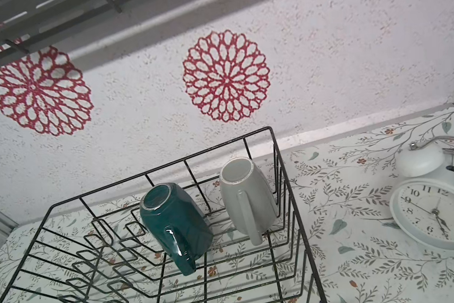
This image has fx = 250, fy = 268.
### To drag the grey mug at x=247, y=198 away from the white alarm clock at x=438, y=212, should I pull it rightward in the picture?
No.

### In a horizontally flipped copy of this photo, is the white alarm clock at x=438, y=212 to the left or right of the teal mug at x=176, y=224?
Left.

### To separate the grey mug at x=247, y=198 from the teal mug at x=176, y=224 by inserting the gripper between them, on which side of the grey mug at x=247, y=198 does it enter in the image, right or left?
Left.

